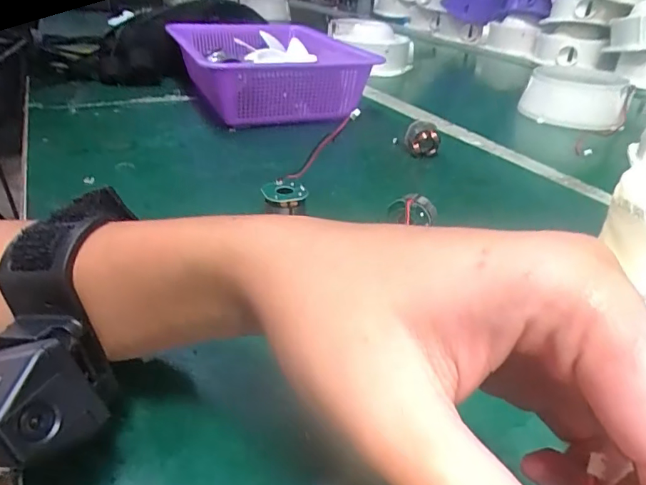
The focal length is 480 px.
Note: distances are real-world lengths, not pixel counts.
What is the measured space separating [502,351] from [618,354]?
2.0 centimetres

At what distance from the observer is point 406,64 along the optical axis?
79.3 centimetres

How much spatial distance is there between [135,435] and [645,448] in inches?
6.87

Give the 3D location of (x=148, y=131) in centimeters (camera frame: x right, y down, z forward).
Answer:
(-17.4, -11.1, 48.3)

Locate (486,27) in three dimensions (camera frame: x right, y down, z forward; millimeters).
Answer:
(311, -409, 920)

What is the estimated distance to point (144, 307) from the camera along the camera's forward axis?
0.161 meters

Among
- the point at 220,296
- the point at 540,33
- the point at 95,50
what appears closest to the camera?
the point at 220,296

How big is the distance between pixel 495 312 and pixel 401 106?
1.798 feet

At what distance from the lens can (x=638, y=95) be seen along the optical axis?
0.678m

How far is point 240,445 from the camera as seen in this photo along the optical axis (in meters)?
0.191

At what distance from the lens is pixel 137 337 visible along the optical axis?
170mm

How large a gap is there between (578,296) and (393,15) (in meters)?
1.317

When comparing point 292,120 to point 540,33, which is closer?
point 292,120

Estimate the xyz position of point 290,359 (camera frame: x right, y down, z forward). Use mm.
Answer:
(-7, 26, 107)

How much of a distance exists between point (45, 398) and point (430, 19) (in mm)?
1128

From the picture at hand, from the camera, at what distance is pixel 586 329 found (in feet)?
0.276

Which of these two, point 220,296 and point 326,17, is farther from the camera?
point 326,17

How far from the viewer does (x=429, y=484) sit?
87 millimetres

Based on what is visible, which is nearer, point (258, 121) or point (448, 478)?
point (448, 478)

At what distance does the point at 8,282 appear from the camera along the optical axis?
17.9cm

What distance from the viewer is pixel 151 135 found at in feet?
1.573

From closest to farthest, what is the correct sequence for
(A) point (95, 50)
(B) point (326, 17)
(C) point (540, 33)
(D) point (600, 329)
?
(D) point (600, 329) → (A) point (95, 50) → (C) point (540, 33) → (B) point (326, 17)

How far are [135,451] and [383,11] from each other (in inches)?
51.73
